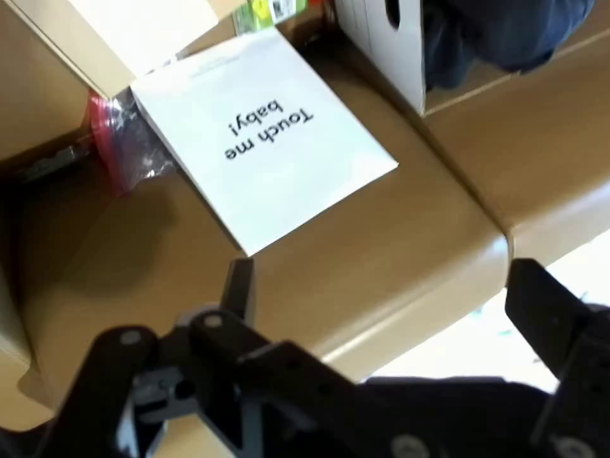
### depth check: the point at <258, 391> vs the point at <454, 313>, which is farther
The point at <454, 313>

### Report the point-to-point distance between the point at <450, 214> and the point at <90, 303>. Measure in centimetres.
46 cm

### I want to know how far the point at <495, 270> is from the camera. Measure in centimetres.
58 cm

